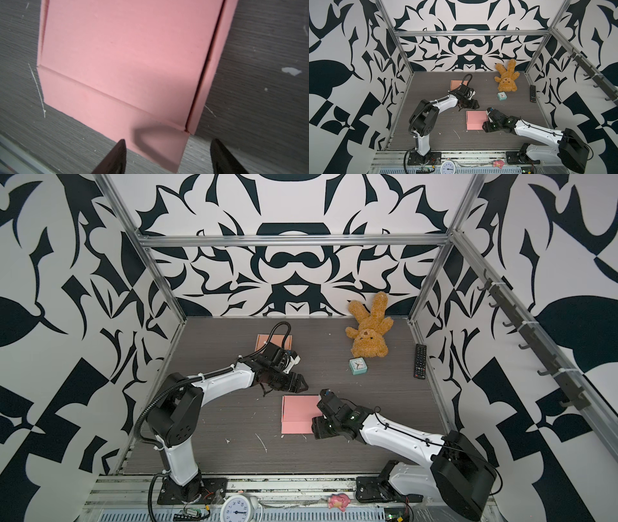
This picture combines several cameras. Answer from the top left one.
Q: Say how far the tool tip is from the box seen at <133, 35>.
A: Around 7.8 cm.
